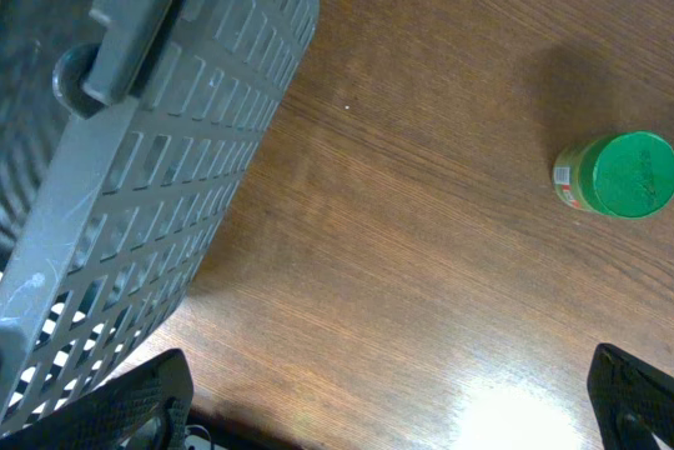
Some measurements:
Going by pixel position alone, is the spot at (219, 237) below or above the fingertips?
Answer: above
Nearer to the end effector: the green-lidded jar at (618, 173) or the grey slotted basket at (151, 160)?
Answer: grey slotted basket
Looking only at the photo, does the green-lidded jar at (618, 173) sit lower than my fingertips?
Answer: no
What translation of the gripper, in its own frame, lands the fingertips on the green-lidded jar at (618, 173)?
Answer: right: 16.9 cm; down: 2.6 cm; forward: 22.0 cm
